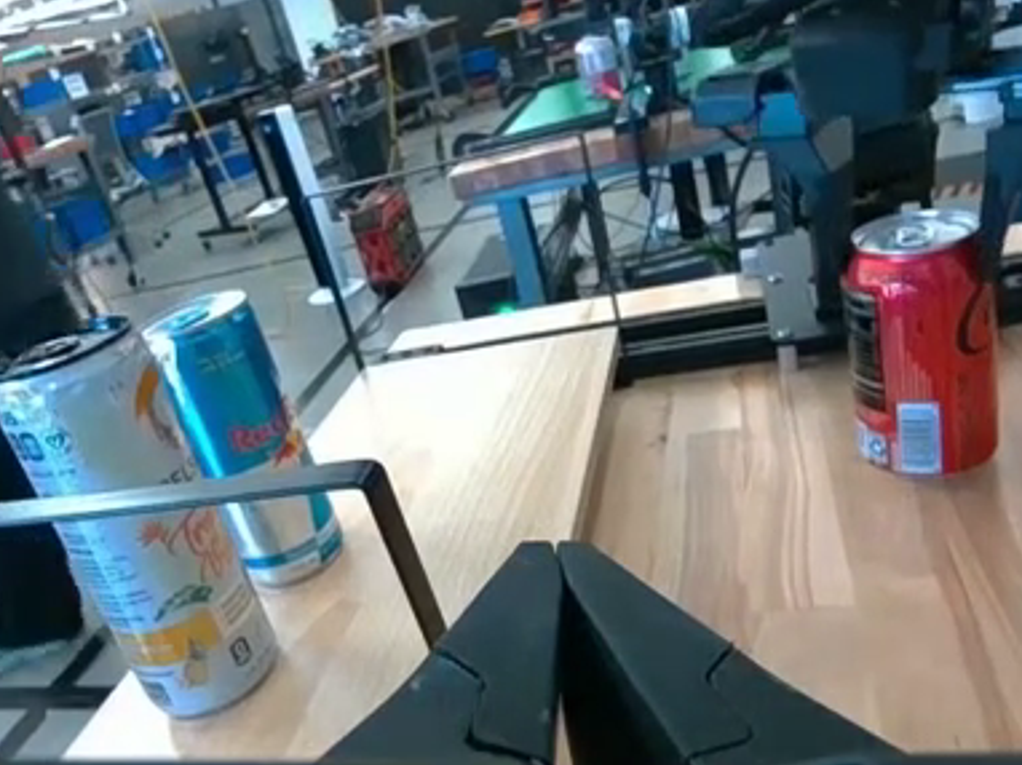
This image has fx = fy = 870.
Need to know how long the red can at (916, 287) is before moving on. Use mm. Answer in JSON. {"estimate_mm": 126}
